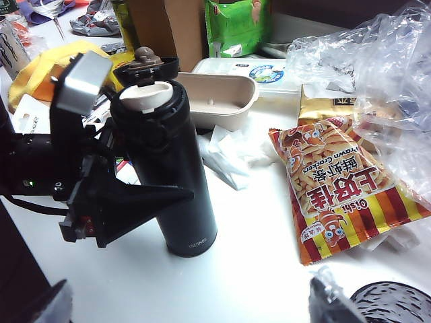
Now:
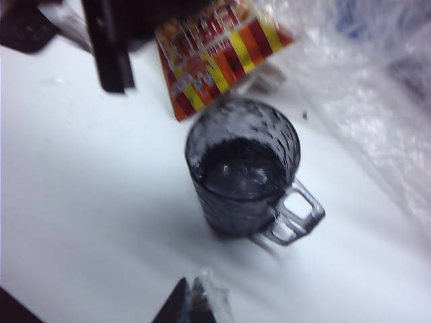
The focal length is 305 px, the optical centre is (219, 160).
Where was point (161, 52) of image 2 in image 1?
[295, 198]
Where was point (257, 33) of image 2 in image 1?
[395, 200]
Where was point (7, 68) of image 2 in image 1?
hidden
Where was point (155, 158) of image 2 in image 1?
[279, 301]
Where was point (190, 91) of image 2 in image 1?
[319, 239]
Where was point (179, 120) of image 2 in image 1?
[303, 264]
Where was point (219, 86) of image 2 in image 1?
[350, 240]
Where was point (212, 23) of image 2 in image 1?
[350, 184]
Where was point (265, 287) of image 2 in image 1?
out of view
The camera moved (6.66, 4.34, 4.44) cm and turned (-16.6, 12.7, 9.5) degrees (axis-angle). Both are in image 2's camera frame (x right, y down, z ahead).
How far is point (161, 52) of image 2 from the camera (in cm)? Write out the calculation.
In image 1: (295, 198)
Lens distortion: small
With the camera's turn undone = (295, 198) rotated by (16.6, -12.7, -9.5) degrees = (224, 102)
Disparity in x = 224 - 161 = 63 px
Pixels from centre = 224 - 219 = 5 px
Depth = (focal length * move right - pixels from centre * move ahead) / disparity = (305 * 6.66 - 5 * 4.44) / 63 = (2031.3 - 22.2) / 63 = 2009.1 / 63 = 31.9 cm
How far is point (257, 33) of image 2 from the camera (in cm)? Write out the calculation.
In image 1: (395, 200)
Lens distortion: small
With the camera's turn undone = (395, 200) rotated by (16.6, -12.7, -9.5) degrees = (313, 89)
Disparity in x = 313 - 257 = 56 px
Pixels from centre = 313 - 219 = 94 px
Depth = (focal length * move right - pixels from centre * move ahead) / disparity = (305 * 6.66 - 94 * 4.44) / 56 = (2031.3 - 417.36) / 56 = 1613.94 / 56 = 28.8 cm
